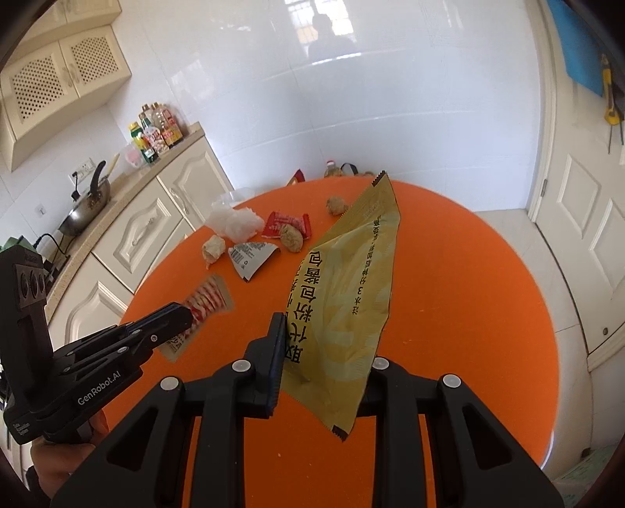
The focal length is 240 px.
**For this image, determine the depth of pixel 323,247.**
Maybe 10.5 centimeters.

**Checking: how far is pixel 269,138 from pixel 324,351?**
116.7 centimeters or so.

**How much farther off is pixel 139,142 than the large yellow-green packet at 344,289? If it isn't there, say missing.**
Pixel 139,142 is farther by 78.5 centimeters.

